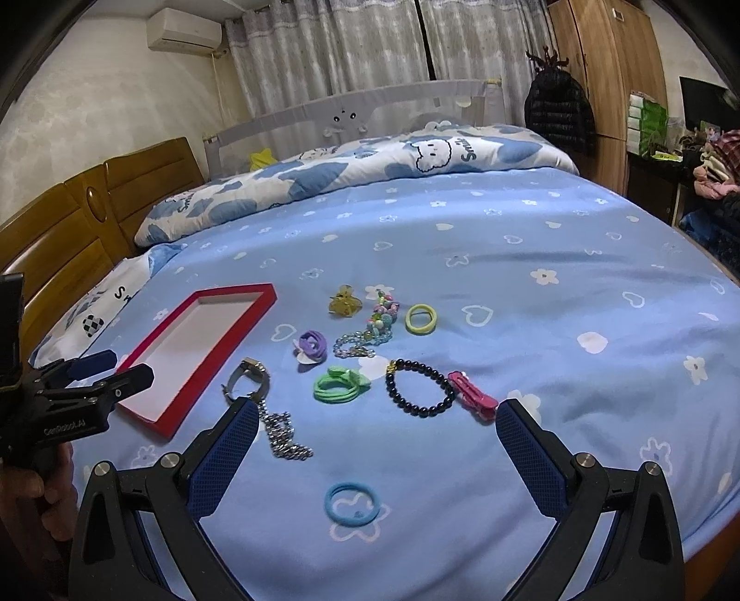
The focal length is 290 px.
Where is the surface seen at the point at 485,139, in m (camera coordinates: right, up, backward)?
(0.455, 0.737, -0.953)

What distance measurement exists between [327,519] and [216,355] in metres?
0.243

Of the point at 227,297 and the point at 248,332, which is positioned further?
the point at 227,297

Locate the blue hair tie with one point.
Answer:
(352, 503)

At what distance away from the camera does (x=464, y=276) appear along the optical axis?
0.394m

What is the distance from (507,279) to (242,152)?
1824 millimetres

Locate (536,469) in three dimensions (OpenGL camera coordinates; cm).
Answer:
(5.1, -4.8, -7.0)

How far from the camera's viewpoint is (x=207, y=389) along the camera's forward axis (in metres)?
0.295

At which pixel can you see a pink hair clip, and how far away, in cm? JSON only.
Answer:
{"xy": [472, 395], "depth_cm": 21.9}

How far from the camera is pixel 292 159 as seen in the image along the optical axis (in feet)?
3.968

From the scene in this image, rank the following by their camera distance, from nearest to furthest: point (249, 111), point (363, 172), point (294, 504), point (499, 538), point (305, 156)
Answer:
point (499, 538) → point (294, 504) → point (363, 172) → point (305, 156) → point (249, 111)

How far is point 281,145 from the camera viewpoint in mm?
1452

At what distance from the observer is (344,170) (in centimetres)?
96.2

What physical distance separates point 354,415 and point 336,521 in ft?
0.327

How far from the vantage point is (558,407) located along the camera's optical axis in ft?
0.622

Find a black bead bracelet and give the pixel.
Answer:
(420, 388)

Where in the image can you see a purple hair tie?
(311, 344)

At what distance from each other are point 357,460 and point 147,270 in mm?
966

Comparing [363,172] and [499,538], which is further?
[363,172]

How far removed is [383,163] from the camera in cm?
95.7

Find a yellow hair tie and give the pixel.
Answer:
[421, 318]

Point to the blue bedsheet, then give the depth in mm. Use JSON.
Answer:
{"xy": [508, 259], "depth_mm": 412}

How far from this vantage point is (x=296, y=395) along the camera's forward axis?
27.2 cm
